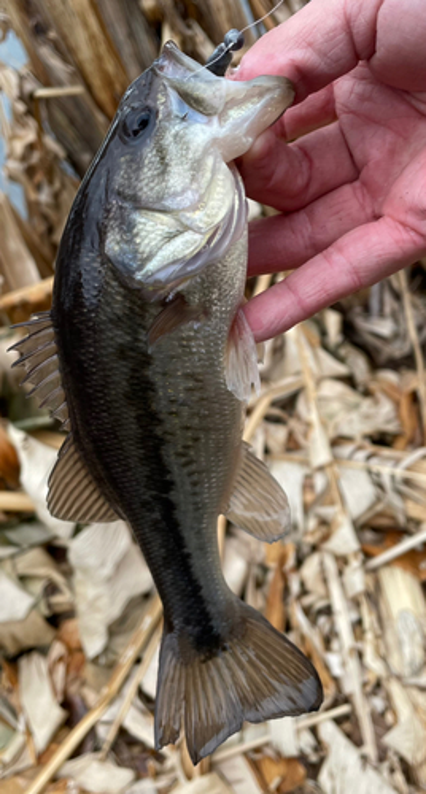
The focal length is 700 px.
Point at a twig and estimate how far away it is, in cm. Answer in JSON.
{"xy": [329, 561], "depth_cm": 40.9}
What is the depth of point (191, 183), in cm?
22.5
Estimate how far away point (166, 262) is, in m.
0.226
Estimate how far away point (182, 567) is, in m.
0.266
